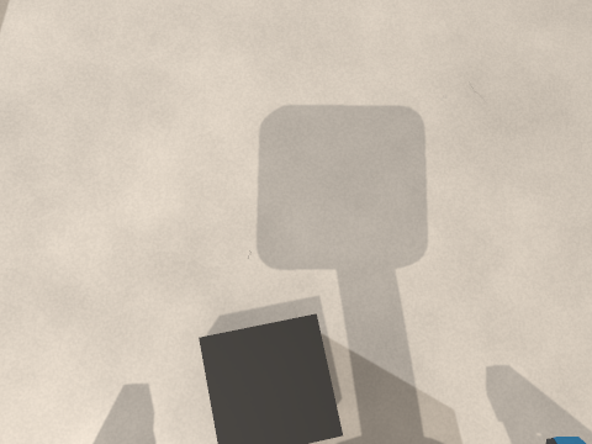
Prompt: What's the distance from my viewpoint to the block seen at (270,384)?
Response: around 14.5 centimetres

Prompt: how far between pixel (232,304) and the block seen at (270,384)
Response: around 3.5 centimetres

Prompt: Pixel (522,57) is it farther from camera than pixel (232,304)?
Response: yep

